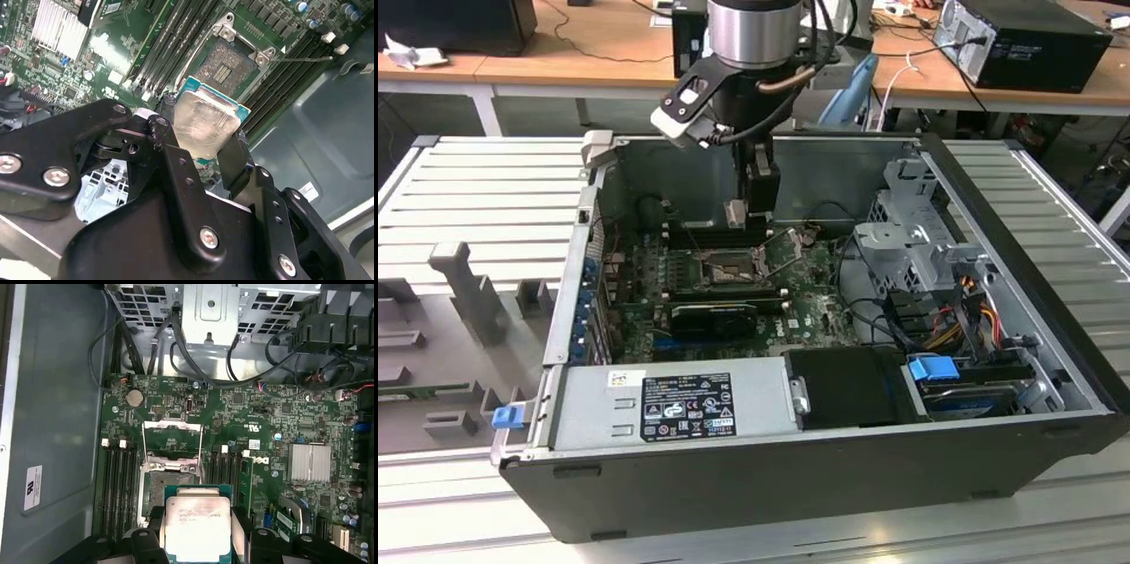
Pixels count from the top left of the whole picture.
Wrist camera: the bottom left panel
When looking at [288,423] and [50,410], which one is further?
[288,423]

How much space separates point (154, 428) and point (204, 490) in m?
0.131

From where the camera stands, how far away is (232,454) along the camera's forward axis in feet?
0.855

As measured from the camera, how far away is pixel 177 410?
0.910ft

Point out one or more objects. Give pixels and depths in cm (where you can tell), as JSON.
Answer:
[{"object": "finned heatsink", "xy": [310, 462], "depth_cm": 26.1}, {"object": "cpu cover", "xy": [172, 425]}, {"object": "thin wire locking lever", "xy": [201, 438]}]

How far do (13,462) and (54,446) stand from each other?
57mm

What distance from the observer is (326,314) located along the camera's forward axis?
203 millimetres

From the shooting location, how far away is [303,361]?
0.278m

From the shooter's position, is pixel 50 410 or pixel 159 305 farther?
pixel 159 305

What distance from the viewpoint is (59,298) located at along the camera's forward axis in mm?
176

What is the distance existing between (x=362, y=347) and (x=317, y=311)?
51 mm

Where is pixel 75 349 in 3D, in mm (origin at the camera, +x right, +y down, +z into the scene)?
(-101, -71, 211)

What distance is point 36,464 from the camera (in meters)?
0.170

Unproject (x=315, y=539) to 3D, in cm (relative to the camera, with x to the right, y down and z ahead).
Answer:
(5.9, 5.2, 10.5)

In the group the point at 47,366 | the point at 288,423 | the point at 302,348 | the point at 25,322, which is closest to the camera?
the point at 25,322

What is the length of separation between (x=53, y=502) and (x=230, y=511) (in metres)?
0.147

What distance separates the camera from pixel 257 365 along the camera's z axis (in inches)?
11.47

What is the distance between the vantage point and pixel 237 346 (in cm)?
29.3
